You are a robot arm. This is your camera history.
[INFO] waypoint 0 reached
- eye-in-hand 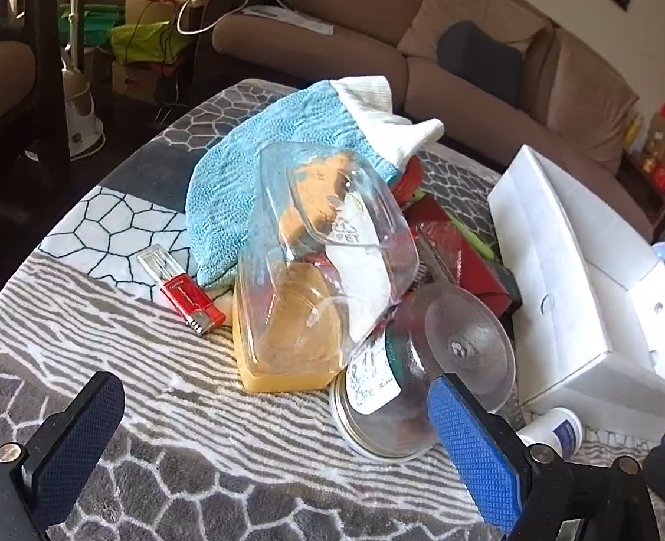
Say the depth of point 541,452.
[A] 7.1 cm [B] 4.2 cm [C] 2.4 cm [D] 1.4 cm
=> [A] 7.1 cm
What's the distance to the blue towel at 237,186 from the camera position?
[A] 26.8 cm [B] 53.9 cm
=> [A] 26.8 cm
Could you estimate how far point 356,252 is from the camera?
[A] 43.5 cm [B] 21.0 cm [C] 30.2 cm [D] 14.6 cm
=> [D] 14.6 cm
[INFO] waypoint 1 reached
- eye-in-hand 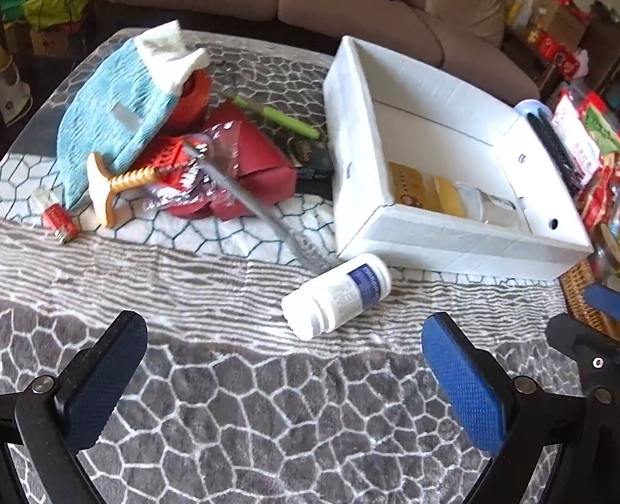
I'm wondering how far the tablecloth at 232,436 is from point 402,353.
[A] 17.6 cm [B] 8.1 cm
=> [A] 17.6 cm
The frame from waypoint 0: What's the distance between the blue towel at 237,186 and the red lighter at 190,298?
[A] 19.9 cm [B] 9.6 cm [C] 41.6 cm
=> [B] 9.6 cm
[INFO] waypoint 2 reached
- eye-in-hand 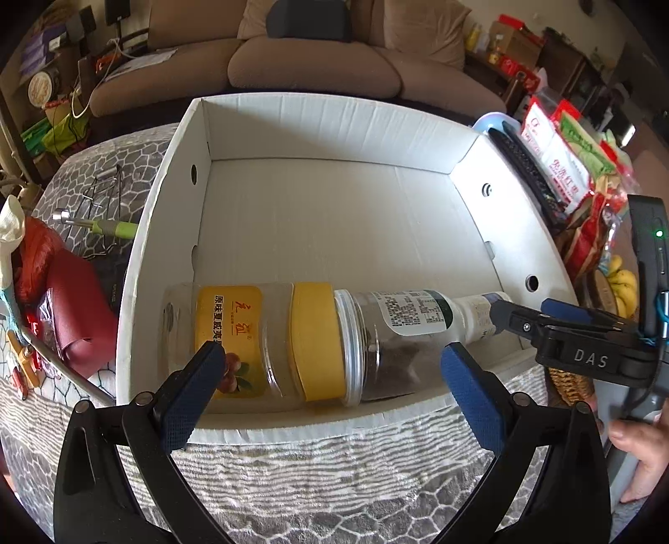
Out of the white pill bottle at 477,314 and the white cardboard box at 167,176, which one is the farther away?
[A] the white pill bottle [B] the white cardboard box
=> [A] the white pill bottle
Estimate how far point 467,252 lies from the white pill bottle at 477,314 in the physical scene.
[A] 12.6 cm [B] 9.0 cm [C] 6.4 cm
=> [A] 12.6 cm
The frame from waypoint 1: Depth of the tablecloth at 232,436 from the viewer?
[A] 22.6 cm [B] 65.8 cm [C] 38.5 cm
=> [A] 22.6 cm
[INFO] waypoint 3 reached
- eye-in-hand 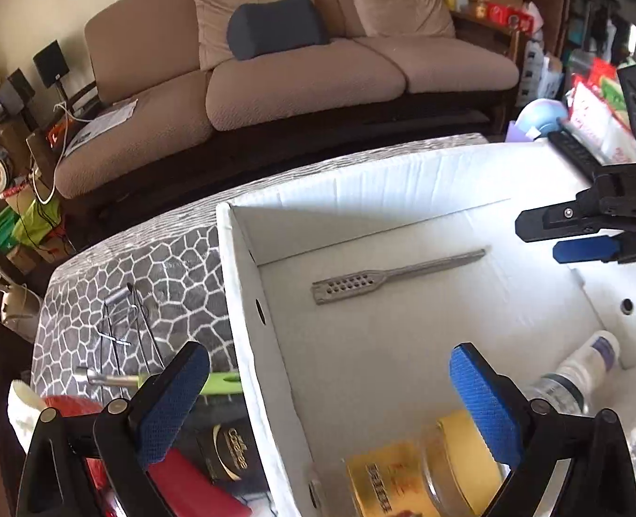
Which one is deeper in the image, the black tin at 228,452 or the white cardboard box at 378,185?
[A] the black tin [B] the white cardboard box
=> [B] the white cardboard box
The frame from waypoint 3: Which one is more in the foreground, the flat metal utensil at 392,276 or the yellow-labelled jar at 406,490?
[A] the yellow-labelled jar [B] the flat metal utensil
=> [A] the yellow-labelled jar
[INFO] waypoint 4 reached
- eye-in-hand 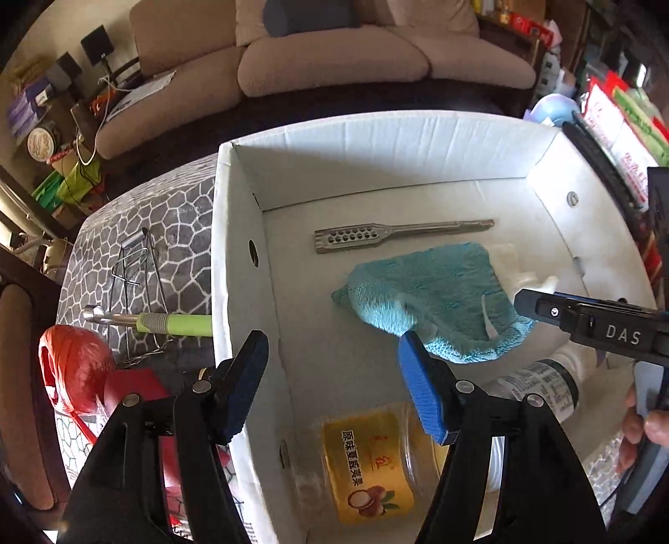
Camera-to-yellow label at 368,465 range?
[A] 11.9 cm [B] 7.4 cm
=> [A] 11.9 cm
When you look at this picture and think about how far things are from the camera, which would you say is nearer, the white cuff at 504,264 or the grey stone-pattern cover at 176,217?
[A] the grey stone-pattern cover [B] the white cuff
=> [B] the white cuff
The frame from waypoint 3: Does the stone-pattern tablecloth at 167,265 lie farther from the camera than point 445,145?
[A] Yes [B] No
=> [B] No
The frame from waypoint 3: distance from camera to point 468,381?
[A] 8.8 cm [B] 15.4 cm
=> [A] 8.8 cm
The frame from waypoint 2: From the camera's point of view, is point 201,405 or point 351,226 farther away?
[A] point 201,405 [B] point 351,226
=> [B] point 351,226
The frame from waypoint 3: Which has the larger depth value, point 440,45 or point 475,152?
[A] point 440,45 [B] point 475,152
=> [A] point 440,45
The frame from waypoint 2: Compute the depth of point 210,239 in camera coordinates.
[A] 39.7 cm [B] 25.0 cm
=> [B] 25.0 cm
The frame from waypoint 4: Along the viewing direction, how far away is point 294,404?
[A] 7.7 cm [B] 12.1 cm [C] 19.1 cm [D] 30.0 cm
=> [C] 19.1 cm
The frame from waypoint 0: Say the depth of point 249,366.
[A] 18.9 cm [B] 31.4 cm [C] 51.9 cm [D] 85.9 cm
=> [A] 18.9 cm
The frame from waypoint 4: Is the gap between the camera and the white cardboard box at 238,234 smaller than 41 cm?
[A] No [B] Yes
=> [B] Yes
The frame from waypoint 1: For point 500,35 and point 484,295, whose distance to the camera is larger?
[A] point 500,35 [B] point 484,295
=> [A] point 500,35
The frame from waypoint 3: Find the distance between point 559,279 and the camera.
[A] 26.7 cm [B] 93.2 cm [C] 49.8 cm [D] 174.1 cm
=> [A] 26.7 cm
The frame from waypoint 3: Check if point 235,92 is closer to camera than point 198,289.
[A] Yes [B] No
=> [B] No
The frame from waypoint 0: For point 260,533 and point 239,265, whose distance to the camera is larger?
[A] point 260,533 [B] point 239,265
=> [B] point 239,265
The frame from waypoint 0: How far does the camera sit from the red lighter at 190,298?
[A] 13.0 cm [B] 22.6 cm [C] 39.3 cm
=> [B] 22.6 cm
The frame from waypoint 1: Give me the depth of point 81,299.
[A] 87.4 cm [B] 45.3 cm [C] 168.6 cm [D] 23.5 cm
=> [D] 23.5 cm
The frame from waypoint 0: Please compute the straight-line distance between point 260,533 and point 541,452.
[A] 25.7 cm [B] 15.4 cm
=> [B] 15.4 cm
